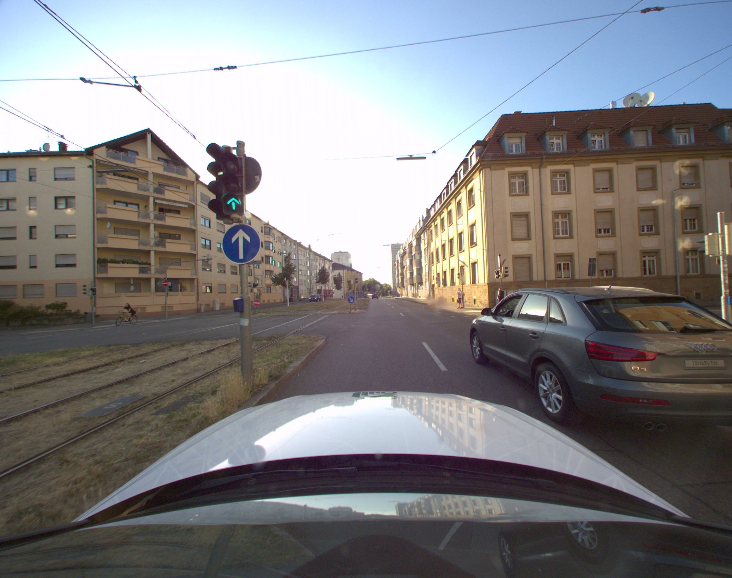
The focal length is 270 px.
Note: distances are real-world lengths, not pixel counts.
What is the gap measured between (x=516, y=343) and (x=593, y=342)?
50.8 inches

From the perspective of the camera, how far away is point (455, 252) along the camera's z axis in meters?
29.5

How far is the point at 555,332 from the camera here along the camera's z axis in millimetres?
3163

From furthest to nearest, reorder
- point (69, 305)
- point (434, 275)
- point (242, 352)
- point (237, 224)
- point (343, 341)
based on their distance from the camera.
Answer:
1. point (434, 275)
2. point (69, 305)
3. point (343, 341)
4. point (242, 352)
5. point (237, 224)

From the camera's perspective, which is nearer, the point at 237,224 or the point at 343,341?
the point at 237,224

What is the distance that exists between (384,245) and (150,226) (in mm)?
27054

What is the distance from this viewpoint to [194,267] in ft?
102

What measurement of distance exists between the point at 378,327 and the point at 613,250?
21692 millimetres

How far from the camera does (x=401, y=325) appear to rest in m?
12.3

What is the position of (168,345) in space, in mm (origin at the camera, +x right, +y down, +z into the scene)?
(-6281, 1777, 8486)

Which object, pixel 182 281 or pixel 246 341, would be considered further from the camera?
pixel 182 281

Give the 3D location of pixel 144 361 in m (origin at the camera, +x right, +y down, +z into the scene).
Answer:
(-5.44, 1.77, 6.57)

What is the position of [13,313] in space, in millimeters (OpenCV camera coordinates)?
(-29580, 2120, 22687)

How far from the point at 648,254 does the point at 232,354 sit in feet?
97.3

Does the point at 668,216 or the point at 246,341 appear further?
the point at 668,216

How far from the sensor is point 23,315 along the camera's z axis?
2271 cm

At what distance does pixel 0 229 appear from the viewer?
26292 millimetres

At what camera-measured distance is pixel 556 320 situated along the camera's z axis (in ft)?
10.9

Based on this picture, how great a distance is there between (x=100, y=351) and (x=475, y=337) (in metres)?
9.99

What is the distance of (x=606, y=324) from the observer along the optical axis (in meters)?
2.74

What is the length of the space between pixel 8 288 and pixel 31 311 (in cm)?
761

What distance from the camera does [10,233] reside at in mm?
26332

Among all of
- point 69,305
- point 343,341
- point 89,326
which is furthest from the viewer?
point 69,305
